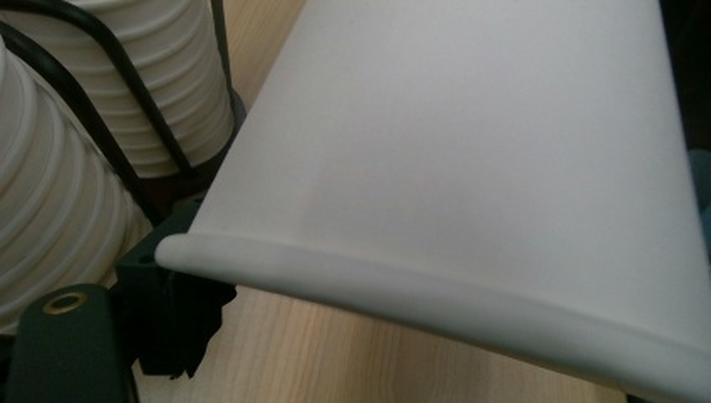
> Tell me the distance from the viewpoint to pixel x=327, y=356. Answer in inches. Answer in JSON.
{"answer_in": 7.8}
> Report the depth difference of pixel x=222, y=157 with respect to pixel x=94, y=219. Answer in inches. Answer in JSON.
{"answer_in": 4.1}
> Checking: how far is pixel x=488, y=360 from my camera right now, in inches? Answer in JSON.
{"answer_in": 8.2}
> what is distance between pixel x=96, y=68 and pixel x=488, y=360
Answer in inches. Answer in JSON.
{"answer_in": 9.5}
